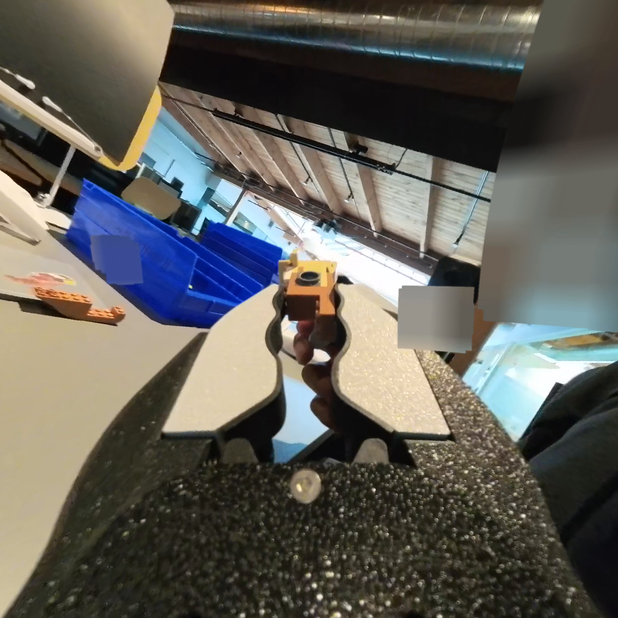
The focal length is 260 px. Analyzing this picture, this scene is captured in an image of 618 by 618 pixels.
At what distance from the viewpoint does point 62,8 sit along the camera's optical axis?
46.2cm

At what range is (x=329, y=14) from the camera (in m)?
1.851

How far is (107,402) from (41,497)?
0.072m

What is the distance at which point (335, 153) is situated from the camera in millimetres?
3972

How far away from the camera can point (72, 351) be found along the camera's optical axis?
205 mm

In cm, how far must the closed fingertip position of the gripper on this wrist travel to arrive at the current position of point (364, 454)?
9.7

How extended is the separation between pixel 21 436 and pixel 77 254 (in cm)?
38.0

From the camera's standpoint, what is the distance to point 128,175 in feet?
7.572

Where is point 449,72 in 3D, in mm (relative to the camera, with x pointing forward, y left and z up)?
(1943, -1053, 1774)

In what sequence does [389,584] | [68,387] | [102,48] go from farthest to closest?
[102,48]
[68,387]
[389,584]

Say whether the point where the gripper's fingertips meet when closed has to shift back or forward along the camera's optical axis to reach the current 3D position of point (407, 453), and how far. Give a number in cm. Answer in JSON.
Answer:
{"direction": "back", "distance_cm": 8.4}

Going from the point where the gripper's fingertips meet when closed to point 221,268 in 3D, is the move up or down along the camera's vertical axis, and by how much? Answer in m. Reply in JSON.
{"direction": "up", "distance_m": 0.081}

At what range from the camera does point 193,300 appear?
374 mm

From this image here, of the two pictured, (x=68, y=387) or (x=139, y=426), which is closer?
(x=139, y=426)

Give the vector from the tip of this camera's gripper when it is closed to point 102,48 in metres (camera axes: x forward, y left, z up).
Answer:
(0.373, 0.410, 0.507)

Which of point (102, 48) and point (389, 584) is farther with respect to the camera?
point (102, 48)

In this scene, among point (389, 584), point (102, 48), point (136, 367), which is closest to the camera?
point (389, 584)

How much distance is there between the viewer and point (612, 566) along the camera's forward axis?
0.470 ft

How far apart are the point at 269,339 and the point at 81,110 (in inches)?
28.32

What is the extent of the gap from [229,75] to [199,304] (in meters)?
3.852

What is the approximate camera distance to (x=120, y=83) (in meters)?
0.548

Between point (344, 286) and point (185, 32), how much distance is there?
4778 millimetres

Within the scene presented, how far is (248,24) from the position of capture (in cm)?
227.2

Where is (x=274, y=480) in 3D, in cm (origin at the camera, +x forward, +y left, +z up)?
(5.0, 0.7, -3.3)

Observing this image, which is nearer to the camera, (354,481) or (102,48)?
(354,481)

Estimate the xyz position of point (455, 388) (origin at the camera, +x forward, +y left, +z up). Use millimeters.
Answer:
(73, -41, -22)

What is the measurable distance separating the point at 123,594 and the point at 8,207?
1.616ft
